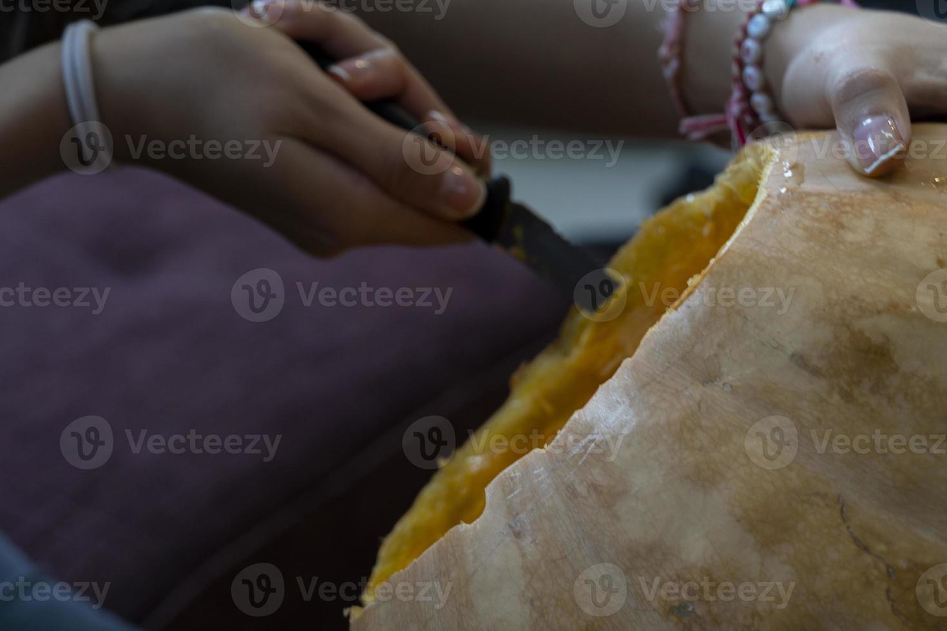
Question: Please estimate the real-world length of the white bangle bracelet @ (84, 101), taking its longest visible dimension.
Answer: 6.0cm

Question: Quick check: width of the knife?
Answer: 1.9cm

Question: Give me the depth of the cut pumpkin @ (578, 357).
Answer: 38.8cm

